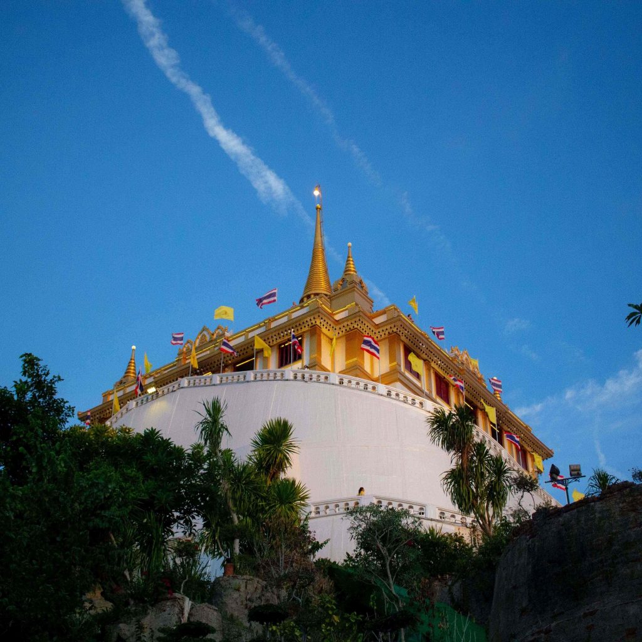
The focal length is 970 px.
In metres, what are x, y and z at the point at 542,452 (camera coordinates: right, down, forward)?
(15.04, 8.96, 65.69)

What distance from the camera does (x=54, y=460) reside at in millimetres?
22875

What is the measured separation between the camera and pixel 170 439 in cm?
4216

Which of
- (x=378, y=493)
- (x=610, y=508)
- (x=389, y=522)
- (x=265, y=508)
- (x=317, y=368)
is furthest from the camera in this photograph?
(x=317, y=368)

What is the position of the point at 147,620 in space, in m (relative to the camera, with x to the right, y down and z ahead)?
(-4.11, 7.09, 22.92)

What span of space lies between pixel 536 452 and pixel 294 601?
4414cm

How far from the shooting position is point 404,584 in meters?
25.7

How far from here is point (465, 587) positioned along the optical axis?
27.2 meters

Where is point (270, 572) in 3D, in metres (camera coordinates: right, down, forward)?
(-1.35, 6.72, 25.84)

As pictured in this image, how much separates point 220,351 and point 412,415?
1807 centimetres

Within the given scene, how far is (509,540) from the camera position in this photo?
23.8m

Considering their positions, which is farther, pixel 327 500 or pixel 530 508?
pixel 530 508

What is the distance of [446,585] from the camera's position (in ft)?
92.0

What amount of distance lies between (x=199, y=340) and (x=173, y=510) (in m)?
30.1

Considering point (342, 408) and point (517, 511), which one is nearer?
point (517, 511)

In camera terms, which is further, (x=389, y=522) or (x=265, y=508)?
(x=265, y=508)

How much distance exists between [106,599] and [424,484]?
1744 centimetres

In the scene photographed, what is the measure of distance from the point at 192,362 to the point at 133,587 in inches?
1198

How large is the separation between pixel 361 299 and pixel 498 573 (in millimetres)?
33937

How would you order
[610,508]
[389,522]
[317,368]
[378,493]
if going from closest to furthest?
[610,508] → [389,522] → [378,493] → [317,368]

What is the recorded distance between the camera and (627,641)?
18609 mm

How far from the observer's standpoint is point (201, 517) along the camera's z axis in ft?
103

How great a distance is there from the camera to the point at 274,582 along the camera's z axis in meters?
25.1
